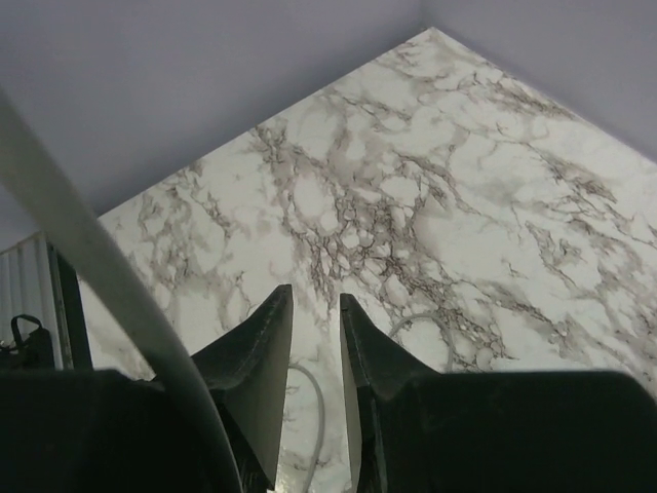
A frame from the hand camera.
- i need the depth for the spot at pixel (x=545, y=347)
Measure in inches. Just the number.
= 15.5
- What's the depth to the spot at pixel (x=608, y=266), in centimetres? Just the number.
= 41.9
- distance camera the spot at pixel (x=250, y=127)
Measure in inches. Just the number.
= 27.7
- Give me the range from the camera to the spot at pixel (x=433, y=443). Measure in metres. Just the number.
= 0.035
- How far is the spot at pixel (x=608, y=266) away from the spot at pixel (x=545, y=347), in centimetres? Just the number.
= 11.5
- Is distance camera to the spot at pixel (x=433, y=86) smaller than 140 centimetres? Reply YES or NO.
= YES
